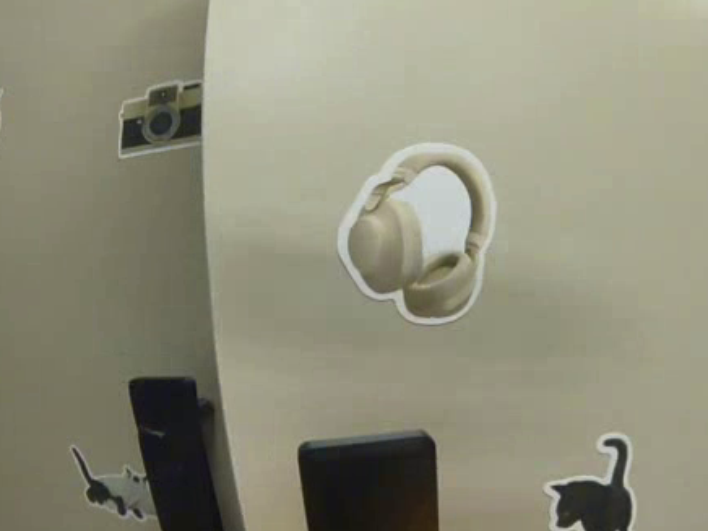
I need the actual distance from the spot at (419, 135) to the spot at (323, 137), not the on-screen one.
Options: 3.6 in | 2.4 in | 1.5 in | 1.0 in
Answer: 1.0 in
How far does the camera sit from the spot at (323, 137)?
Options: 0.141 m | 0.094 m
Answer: 0.141 m
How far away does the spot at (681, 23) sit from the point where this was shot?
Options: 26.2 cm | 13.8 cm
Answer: 13.8 cm
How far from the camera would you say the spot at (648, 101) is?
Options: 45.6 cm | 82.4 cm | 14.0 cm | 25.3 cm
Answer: 14.0 cm
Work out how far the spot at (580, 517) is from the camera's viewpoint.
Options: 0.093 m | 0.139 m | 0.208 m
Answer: 0.139 m
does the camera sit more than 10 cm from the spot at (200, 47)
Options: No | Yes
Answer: Yes
